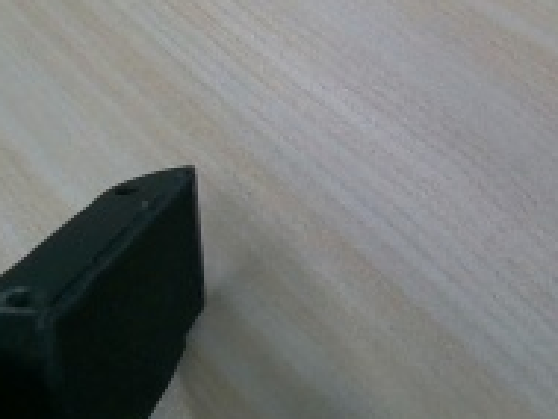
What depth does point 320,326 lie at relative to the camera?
10.5cm

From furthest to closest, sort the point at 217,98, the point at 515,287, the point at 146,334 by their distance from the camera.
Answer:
the point at 217,98, the point at 515,287, the point at 146,334

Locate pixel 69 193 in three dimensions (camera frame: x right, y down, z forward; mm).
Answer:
(-36, -3, 122)

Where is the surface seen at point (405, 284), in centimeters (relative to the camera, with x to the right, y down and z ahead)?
(2.1, 1.2, 10.5)

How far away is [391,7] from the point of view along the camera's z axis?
0.13 metres

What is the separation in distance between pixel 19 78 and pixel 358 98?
0.07 metres

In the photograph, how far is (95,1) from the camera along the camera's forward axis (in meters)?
0.14

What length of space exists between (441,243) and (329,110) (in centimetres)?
3.3

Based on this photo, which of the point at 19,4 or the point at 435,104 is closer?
the point at 435,104

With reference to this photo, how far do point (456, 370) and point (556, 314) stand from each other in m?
0.02

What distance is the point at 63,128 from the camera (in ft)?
0.42

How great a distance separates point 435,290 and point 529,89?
0.04 meters

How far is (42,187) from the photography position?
0.12 meters

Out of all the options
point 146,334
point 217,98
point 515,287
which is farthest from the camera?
point 217,98

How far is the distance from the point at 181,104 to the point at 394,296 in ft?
0.18

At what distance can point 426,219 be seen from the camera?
0.11 metres

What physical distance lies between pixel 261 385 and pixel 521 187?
5.4 cm

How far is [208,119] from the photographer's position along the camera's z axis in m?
0.12

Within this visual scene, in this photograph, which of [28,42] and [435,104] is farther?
[28,42]

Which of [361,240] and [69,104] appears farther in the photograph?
[69,104]

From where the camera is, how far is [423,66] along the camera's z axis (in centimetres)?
12.0

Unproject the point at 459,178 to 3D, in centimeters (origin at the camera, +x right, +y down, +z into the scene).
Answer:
(3.2, -0.5, 11.0)

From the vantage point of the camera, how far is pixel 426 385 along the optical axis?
9.8 centimetres
